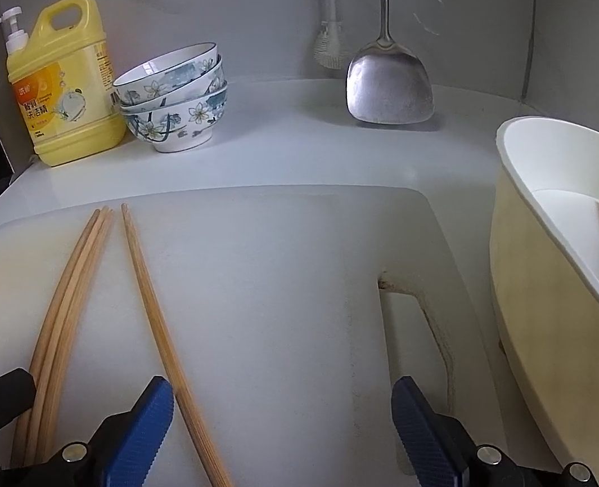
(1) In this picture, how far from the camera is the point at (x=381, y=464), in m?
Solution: Around 0.098m
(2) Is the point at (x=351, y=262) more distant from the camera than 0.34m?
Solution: No
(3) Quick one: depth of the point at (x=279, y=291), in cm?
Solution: Around 16.2cm
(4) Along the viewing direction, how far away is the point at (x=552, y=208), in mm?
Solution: Around 196mm
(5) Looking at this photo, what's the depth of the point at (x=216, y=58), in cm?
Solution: Around 30.8cm
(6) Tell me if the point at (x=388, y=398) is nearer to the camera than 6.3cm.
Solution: No
